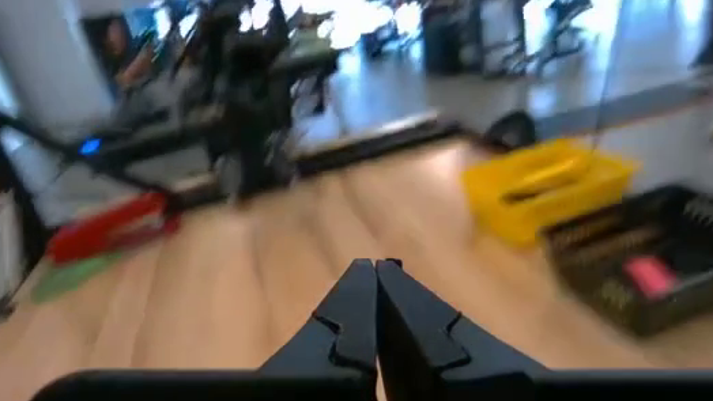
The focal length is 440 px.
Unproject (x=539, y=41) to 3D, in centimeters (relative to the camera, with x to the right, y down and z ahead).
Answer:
(193.0, -168.4, 475.0)

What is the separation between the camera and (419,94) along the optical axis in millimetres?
4575

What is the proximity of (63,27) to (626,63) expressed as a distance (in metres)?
5.646

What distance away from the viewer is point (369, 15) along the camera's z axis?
495.4 centimetres

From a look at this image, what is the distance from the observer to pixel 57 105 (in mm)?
4683

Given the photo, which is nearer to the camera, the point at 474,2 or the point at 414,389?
the point at 414,389

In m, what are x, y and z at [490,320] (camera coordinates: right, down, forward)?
(0.113, 0.101, 0.378)

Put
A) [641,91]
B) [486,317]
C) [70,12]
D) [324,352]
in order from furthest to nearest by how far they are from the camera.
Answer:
[70,12], [641,91], [486,317], [324,352]

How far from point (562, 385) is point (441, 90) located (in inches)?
188.16

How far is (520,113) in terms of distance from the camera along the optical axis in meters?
0.711

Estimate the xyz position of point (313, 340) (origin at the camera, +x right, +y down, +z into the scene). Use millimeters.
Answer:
(-6, 21, 65)

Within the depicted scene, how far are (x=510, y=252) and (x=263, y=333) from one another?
0.261m

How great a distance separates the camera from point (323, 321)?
7.2 cm

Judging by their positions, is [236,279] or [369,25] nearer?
[236,279]

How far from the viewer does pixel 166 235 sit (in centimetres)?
64.5

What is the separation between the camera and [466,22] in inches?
193.87

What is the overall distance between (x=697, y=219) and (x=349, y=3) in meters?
4.918

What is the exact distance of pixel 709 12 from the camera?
3.717m

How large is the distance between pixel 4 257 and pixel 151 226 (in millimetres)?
200

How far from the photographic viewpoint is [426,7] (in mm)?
5023

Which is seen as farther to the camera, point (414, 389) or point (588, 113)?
point (588, 113)

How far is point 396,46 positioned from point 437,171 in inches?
194.19

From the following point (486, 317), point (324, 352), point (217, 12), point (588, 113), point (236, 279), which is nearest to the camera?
point (324, 352)
